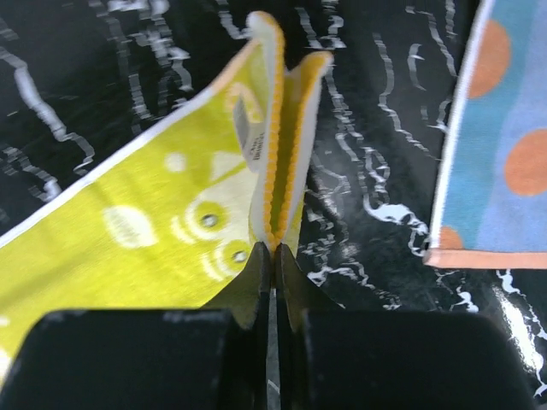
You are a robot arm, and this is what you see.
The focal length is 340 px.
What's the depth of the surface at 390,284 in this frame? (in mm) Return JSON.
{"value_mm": 260}
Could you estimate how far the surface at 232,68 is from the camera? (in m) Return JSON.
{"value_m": 0.206}
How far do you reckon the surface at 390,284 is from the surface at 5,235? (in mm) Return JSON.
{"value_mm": 292}
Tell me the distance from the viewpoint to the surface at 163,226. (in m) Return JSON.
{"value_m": 0.237}
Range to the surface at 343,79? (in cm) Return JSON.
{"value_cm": 20.9}
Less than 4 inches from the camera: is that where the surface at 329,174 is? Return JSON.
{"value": false}
